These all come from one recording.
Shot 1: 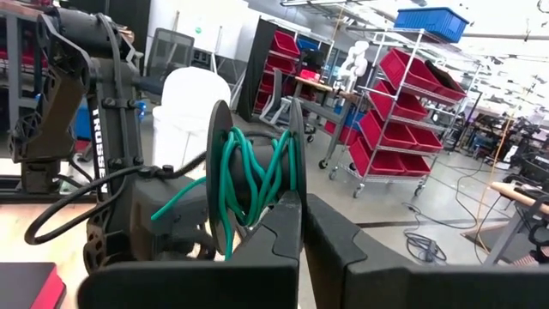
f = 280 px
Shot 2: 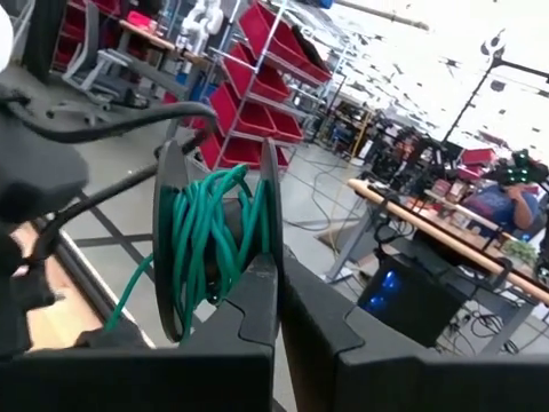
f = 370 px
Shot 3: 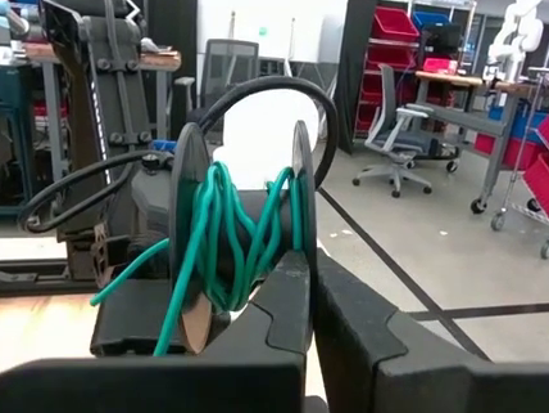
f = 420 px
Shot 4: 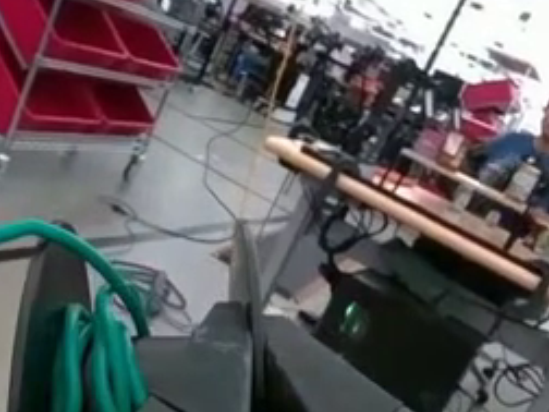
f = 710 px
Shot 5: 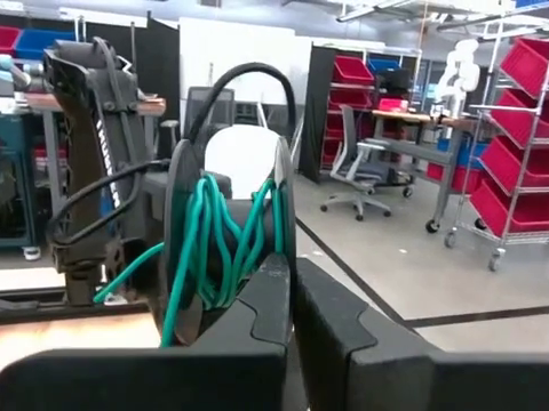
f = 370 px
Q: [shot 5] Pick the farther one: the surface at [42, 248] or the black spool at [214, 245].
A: The surface at [42, 248]
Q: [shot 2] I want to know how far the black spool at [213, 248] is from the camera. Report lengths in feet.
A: 0.4 feet
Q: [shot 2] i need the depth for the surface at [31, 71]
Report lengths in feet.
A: 12.0 feet
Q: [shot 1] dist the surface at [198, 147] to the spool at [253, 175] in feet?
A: 6.2 feet
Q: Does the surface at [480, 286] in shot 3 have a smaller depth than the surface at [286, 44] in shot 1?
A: Yes
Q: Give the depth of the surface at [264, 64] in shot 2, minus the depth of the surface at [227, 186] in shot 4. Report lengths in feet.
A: -4.7 feet
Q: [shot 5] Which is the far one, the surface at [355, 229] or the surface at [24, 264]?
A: The surface at [355, 229]
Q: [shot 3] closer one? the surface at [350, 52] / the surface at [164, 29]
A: The surface at [164, 29]
